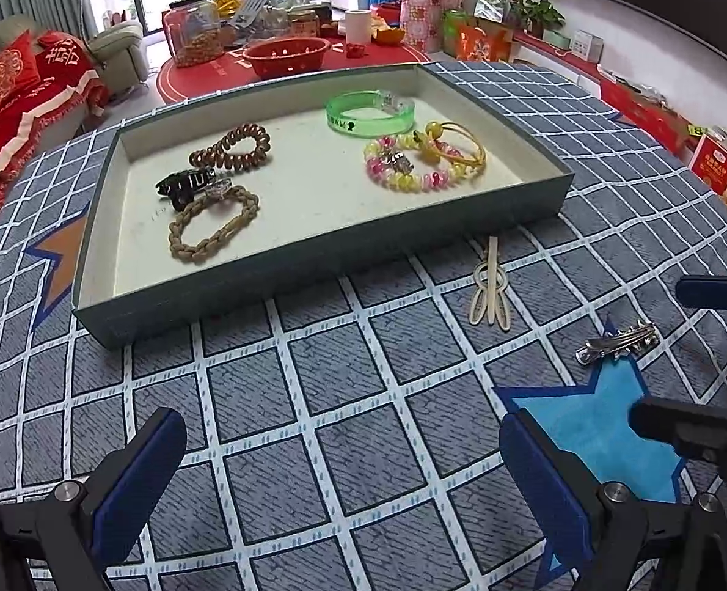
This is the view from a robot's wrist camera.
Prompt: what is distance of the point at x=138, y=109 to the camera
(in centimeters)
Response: It's 171.7 cm away.

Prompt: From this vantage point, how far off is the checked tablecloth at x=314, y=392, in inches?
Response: 6.0 in from the camera.

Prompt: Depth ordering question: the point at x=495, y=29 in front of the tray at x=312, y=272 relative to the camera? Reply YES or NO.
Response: NO

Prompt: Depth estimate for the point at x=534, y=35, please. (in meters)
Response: Maybe 1.721 m.

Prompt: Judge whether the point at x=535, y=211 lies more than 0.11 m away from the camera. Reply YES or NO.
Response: YES

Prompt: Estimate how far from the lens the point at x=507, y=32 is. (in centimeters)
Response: Roughly 170.5 cm from the viewpoint.

